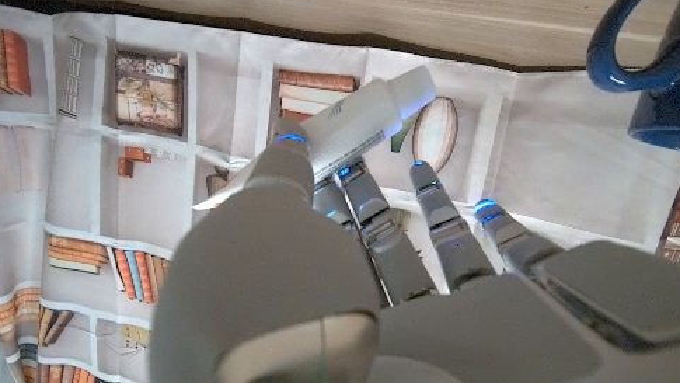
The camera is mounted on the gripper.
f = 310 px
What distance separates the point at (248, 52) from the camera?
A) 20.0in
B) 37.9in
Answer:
A
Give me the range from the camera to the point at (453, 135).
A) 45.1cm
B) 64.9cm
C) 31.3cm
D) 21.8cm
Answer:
A
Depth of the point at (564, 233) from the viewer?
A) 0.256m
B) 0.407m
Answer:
B
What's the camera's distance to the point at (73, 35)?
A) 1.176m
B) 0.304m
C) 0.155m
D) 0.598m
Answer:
D
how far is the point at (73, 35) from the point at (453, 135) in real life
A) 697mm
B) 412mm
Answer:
A
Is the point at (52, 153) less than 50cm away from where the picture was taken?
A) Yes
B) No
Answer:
B
